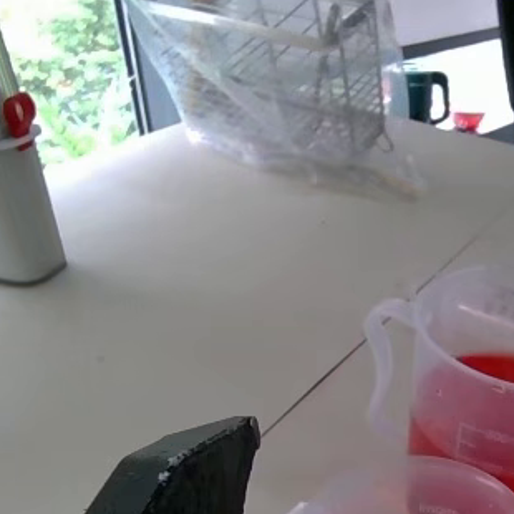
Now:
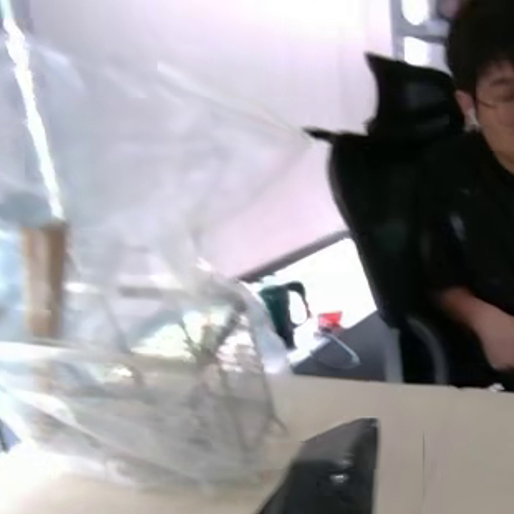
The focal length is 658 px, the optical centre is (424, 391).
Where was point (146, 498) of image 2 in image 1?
[266, 177]
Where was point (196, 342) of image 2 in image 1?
[323, 22]
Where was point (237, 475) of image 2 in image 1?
[341, 164]
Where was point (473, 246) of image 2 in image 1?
out of view
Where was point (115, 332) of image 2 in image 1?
[259, 3]
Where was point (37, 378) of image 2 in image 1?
[193, 42]
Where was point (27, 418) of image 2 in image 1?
[182, 85]
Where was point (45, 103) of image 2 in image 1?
out of view
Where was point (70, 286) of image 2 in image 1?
out of view
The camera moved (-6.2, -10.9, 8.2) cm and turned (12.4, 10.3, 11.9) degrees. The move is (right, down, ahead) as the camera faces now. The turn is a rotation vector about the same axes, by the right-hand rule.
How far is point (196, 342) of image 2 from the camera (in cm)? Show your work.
Match in image 1: (323, 22)
Lens distortion: too large to triangulate
Estimated depth ≈ 43.4 cm
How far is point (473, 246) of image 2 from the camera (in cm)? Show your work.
Match in image 1: out of view, so can't triangulate
Estimated depth ≈ 103.7 cm
